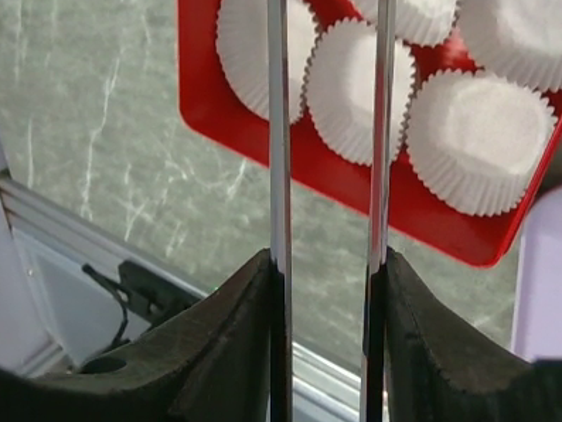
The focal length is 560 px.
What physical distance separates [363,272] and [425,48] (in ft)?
0.598

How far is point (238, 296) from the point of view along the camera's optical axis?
0.359 feet

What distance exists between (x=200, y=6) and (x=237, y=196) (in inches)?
6.68

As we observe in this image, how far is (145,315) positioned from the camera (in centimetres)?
59.4

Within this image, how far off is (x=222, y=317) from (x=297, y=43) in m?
0.226

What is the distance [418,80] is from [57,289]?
0.587 meters

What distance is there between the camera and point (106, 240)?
59.2 cm

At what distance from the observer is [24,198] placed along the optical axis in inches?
25.53

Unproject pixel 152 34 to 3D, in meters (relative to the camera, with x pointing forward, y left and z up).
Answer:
(0.404, 0.091, 0.125)

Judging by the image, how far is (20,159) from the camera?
61.4cm

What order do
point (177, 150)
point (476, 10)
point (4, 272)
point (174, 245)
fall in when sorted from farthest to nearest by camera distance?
1. point (4, 272)
2. point (174, 245)
3. point (177, 150)
4. point (476, 10)

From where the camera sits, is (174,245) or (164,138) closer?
(164,138)

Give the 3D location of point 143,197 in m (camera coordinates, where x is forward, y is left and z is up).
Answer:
(0.516, 0.121, 0.012)

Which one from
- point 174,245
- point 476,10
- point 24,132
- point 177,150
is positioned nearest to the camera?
point 476,10

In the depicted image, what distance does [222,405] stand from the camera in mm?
81

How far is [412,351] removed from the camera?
82mm

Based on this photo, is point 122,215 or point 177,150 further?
point 122,215

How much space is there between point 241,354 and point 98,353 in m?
0.720

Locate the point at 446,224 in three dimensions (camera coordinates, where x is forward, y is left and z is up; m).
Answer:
(0.285, -0.087, -0.007)

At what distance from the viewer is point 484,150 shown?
0.291m

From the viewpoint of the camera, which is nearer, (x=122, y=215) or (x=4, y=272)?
(x=122, y=215)

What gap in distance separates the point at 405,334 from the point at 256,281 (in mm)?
40

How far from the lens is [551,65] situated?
0.773 feet
